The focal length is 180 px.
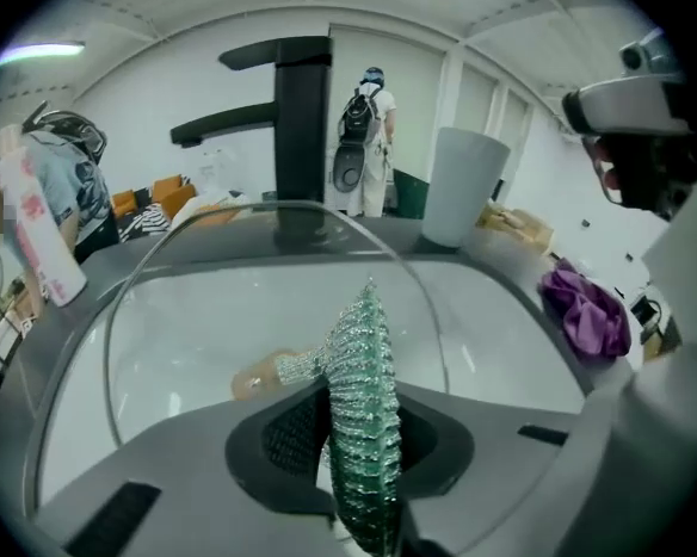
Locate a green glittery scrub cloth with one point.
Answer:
(362,422)

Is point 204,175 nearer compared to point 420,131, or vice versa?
point 204,175

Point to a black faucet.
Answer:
(301,124)

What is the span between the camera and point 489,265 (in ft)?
0.627

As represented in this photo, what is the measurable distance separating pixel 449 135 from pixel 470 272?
152 mm

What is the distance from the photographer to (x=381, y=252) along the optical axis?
0.590ft

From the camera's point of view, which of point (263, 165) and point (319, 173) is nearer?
point (319, 173)

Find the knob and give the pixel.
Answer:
[256, 382]

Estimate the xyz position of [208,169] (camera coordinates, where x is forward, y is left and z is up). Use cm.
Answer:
(160.4, 160.2, 128.6)

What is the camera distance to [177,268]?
0.461ft

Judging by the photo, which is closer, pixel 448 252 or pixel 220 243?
pixel 220 243

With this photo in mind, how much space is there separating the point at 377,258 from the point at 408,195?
2365mm

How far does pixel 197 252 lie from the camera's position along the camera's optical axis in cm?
15.7

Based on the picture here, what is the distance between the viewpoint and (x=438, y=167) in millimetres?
165

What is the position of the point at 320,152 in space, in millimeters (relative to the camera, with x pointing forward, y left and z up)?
(136, 23, 108)

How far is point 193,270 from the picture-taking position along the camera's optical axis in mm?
147

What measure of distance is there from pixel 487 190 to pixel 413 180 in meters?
2.195

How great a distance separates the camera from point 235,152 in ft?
5.920

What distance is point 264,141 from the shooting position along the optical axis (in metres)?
1.828

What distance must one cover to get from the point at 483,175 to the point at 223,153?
2631 millimetres
